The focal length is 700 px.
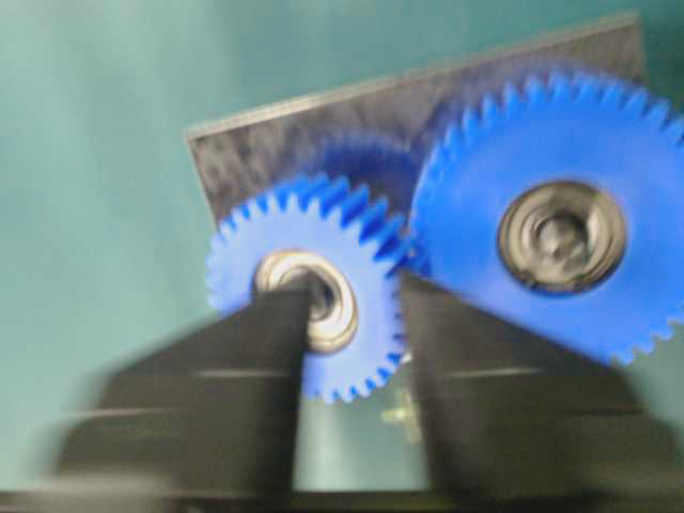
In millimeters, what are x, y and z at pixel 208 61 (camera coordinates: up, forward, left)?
(73, 248, 46)

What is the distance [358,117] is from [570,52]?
67mm

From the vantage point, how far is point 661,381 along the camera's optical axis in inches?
10.39

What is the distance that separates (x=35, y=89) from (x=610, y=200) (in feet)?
0.68

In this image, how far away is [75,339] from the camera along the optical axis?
0.30 m

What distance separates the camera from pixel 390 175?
230 millimetres

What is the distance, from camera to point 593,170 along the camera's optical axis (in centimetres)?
18.0

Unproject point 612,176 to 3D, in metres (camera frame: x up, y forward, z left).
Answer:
(0.023, 0.180, -0.071)

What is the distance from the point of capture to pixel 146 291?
284 millimetres

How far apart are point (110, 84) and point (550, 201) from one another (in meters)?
0.17

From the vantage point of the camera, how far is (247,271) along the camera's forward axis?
0.20 metres

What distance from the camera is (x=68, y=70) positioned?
257mm

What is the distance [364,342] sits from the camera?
0.19 meters

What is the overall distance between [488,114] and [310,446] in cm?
17.4

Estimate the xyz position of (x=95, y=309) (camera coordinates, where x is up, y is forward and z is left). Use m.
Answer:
(-0.018, 0.291, 0.101)

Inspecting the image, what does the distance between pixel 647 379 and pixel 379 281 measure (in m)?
0.14

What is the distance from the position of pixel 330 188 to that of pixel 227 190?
0.203 feet

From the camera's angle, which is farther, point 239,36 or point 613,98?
point 239,36

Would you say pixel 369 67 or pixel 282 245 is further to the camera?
pixel 369 67

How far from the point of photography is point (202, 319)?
0.933 feet

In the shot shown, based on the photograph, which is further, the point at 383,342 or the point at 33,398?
the point at 33,398

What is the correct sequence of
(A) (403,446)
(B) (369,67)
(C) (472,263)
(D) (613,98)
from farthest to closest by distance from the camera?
(A) (403,446) → (B) (369,67) → (C) (472,263) → (D) (613,98)

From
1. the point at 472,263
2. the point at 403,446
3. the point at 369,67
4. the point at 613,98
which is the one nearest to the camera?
the point at 613,98
